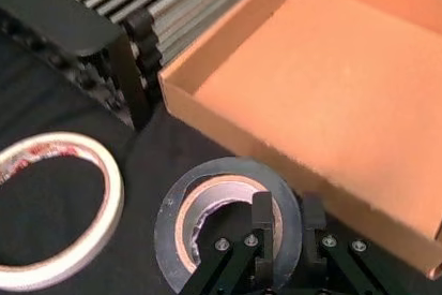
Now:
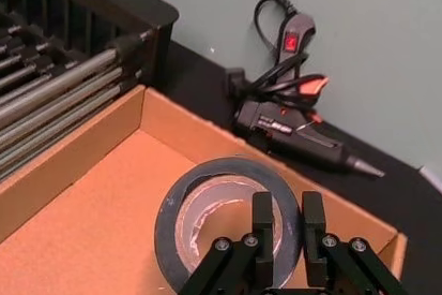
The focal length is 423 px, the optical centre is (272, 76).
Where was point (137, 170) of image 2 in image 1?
[314, 6]
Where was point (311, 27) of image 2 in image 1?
out of view
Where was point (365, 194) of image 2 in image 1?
out of view
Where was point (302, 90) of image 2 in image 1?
out of view
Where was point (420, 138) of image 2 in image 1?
out of view
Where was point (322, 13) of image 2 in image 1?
out of view
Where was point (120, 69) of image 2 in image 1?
out of view
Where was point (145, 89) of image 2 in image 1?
out of view
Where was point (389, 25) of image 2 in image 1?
out of view
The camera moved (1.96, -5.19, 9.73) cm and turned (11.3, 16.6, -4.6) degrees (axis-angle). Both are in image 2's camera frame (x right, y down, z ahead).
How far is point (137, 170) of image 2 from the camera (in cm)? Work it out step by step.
In image 1: (314, 6)
Lens distortion: small
Corrected for the turn = (314, 6) rotated by (-11.3, -16.6, 4.6) degrees = (192, 89)
Disparity in y = 89 - 170 = -81 px
Pixels from centre = 89 - 76 = 13 px
Depth = (focal length * move down - pixels from centre * move ahead) / disparity = (423 * (-5.19) - 13 * 9.73) / (-81) = (-2195.37 - 126.49) / (-81) = -2321.86 / (-81) = 28.7 cm
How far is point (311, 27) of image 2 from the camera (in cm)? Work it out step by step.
In image 1: out of view, so can't triangulate
Depth by eye: about 33.0 cm
